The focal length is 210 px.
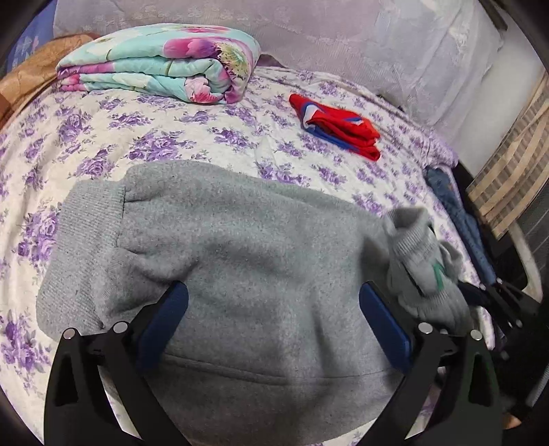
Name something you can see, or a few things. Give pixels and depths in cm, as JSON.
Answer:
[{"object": "grey pants", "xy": [239, 260], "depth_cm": 12.3}, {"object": "bed", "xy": [206, 130], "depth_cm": 24.9}]

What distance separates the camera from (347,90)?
1.928ft

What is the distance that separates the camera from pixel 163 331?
0.243 feet

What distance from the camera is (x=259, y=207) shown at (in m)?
0.149

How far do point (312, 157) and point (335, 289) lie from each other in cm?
23.9

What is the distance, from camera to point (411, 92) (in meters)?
0.581

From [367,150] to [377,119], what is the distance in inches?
11.00

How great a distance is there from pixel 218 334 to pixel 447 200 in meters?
0.777

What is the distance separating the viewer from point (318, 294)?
16.2 centimetres

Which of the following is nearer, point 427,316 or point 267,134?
point 427,316

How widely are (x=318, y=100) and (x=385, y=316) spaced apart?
0.625 metres

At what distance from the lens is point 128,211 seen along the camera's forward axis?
0.329 feet

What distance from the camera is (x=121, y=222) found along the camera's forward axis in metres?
0.095

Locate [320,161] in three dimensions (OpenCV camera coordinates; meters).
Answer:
(0.080, -0.109, 0.340)

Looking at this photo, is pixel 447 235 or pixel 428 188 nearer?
pixel 447 235

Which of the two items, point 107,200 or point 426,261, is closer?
point 107,200

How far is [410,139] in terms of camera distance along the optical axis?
0.657m

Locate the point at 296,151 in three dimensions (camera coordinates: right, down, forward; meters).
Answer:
(0.039, -0.121, 0.328)
